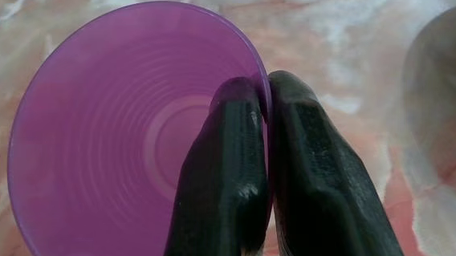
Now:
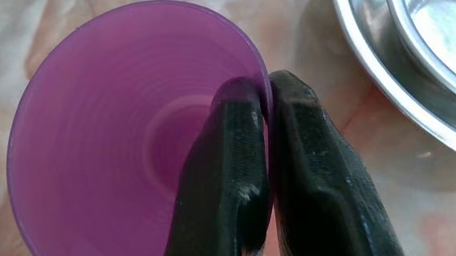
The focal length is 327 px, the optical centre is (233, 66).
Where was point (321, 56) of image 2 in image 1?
[440, 88]
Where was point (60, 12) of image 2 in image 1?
hidden
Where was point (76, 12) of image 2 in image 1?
hidden
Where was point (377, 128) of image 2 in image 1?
out of view
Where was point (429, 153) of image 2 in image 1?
out of view
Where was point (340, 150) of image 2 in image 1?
on the gripper
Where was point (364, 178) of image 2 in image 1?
on the gripper
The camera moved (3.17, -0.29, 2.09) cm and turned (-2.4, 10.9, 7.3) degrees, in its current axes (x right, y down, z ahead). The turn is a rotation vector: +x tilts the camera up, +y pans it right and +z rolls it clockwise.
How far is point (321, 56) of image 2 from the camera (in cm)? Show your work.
Same point in image 1: (440, 88)
Lens distortion: small
Corrected for the turn = (440, 88) rotated by (2.4, -10.9, -7.3) degrees = (362, 53)
Parallax in x = 362 − 321 = 41 px
Pixels from centre = 362 − 233 = 129 px
Depth = (focal length × move right − pixels from centre × move ahead) ÷ parallax = (327 × 3.17 − 129 × 2.09) ÷ 41 = (1036.59 − 269.61) ÷ 41 = 766.98 ÷ 41 = 18.7 cm
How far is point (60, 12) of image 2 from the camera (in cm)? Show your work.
Same point in image 1: hidden, so can't triangulate
Estimated depth ≈ 19.7 cm
